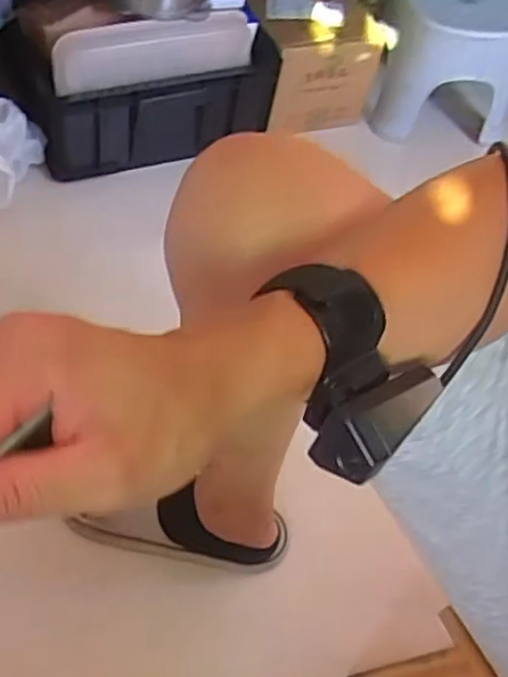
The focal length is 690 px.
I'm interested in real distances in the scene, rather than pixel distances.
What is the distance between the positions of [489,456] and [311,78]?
99.7cm

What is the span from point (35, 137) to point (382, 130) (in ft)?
2.090

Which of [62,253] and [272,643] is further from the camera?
[62,253]

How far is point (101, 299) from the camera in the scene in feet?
4.078

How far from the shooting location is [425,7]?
130.4 cm

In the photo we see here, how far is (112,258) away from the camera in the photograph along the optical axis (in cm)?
124.2

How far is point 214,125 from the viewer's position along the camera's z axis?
1.244 meters

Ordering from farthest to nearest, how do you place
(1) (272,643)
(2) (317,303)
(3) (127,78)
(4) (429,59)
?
(4) (429,59) > (3) (127,78) > (1) (272,643) > (2) (317,303)

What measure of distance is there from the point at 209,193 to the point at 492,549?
0.292 m

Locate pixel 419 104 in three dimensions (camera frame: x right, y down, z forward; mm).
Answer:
(287, -412, 1363)

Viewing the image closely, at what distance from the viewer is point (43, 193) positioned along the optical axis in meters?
1.168

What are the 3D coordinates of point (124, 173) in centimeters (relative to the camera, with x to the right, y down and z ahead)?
(-23.2, -28.2, 123.4)

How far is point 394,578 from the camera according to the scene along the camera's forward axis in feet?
2.801

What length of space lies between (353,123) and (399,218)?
1061mm

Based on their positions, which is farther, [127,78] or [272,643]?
[127,78]

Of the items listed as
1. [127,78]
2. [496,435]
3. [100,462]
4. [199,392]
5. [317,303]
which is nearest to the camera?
[100,462]

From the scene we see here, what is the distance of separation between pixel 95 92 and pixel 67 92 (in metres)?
0.043

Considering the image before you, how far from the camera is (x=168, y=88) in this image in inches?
45.17

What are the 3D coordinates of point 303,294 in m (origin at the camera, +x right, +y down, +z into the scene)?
(0.020, -0.018, 0.318)

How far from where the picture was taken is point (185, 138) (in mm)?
1232

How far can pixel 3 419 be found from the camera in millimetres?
221

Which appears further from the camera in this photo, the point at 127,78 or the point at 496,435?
the point at 127,78

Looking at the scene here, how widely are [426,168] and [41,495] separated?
1311mm
